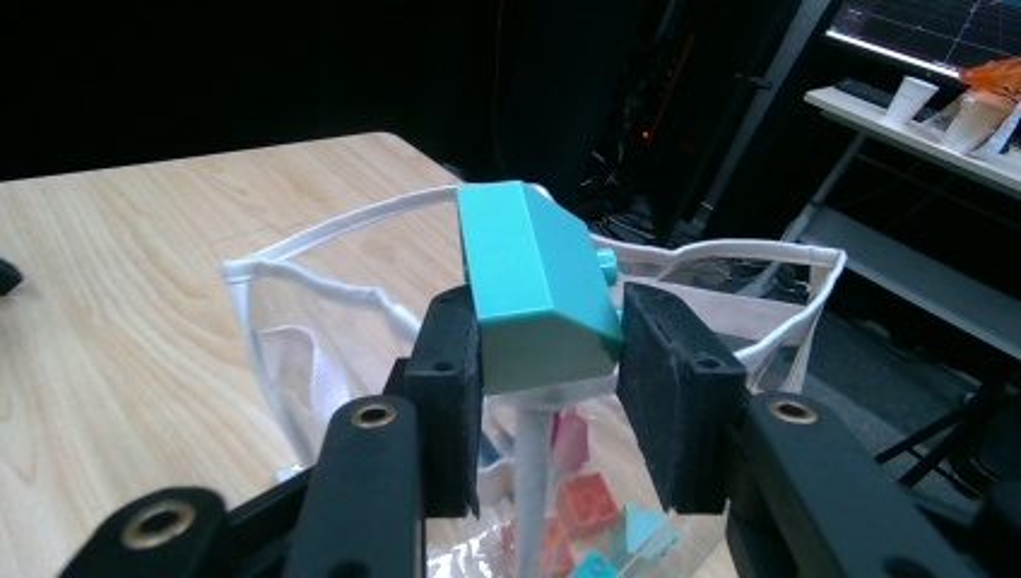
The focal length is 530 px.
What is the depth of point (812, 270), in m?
0.281
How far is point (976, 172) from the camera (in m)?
1.122
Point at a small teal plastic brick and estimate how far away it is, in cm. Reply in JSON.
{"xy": [538, 273], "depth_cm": 9.5}
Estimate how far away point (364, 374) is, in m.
0.257
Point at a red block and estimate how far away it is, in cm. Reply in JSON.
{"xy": [586, 506], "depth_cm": 32.9}
